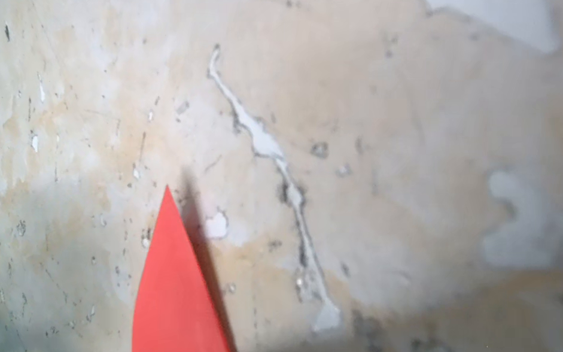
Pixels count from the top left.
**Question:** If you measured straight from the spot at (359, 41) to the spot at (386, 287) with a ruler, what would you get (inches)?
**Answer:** 1.4

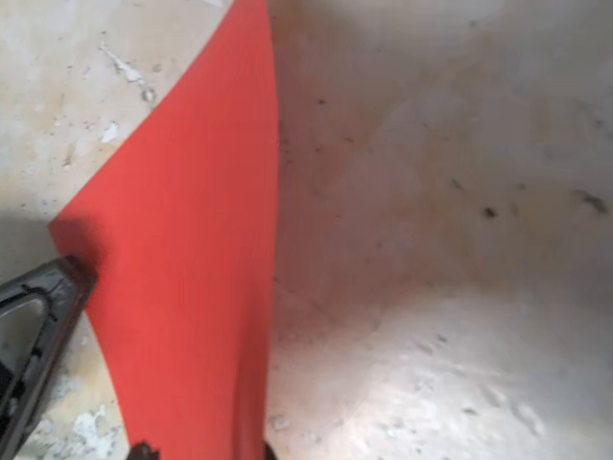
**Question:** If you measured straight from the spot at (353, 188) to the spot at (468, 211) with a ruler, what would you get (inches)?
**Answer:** 1.1

